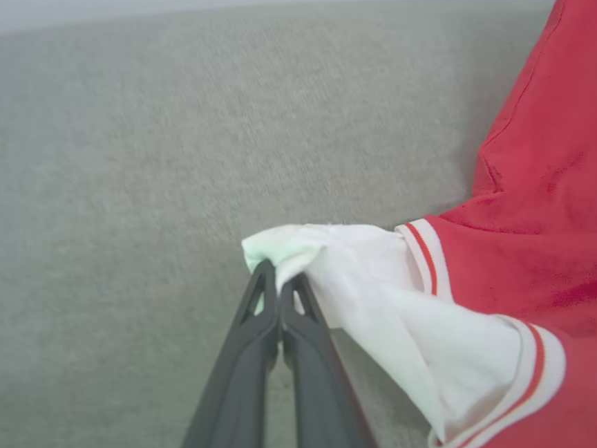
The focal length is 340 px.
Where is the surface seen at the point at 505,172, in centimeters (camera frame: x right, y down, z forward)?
(12.6, -3.2, 21.0)

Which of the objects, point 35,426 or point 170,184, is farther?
point 170,184

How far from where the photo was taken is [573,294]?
0.179 m

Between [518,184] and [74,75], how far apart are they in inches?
12.46

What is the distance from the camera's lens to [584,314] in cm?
17.1

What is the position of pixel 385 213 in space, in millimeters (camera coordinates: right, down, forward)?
(50, -6, 197)

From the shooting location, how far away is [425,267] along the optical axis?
0.606 feet

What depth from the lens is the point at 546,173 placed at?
208mm

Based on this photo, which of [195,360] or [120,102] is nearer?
[195,360]

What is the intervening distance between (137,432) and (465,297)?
171mm

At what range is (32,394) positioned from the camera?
0.482 feet

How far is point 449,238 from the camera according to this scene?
19.2 cm

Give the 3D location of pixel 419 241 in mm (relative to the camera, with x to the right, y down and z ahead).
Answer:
(66, 10, 189)

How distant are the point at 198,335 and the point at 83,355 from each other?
5.5cm

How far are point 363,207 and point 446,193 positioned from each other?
53 mm

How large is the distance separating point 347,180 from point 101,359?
0.523ft

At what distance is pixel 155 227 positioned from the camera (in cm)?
18.8

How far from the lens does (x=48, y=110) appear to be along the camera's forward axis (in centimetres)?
22.6

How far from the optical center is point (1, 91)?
0.766 feet

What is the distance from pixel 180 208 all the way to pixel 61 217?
0.069 meters

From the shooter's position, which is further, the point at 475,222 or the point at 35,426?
the point at 475,222
